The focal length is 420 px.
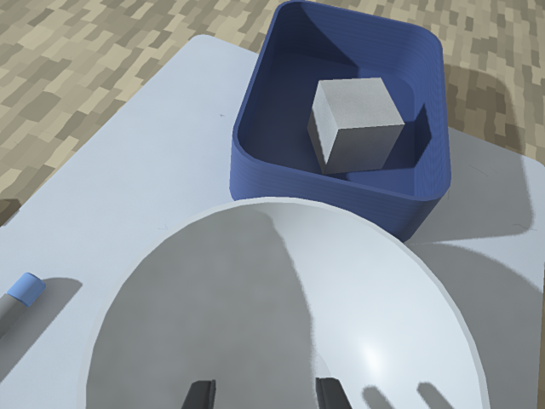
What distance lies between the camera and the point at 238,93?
316 mm

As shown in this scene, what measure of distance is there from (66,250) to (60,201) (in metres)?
0.034

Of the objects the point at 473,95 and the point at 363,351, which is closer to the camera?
the point at 363,351

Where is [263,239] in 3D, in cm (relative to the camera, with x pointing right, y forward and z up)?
(-0.4, 20.8, -1.8)

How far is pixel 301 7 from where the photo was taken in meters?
0.314

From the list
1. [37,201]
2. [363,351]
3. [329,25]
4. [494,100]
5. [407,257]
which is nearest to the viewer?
[407,257]

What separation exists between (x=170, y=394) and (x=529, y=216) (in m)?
0.250

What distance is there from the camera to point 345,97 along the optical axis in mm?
259

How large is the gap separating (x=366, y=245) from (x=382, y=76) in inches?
7.76

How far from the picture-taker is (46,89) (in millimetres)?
297

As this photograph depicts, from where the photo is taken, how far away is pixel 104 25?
1.135 ft

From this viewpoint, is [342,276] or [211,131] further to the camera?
[211,131]

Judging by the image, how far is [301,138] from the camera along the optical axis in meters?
0.293

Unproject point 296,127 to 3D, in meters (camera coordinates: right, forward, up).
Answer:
(0.017, 0.299, 0.055)

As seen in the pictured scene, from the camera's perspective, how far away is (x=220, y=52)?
341 millimetres

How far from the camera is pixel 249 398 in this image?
0.638 ft

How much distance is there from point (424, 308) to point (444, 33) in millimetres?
314
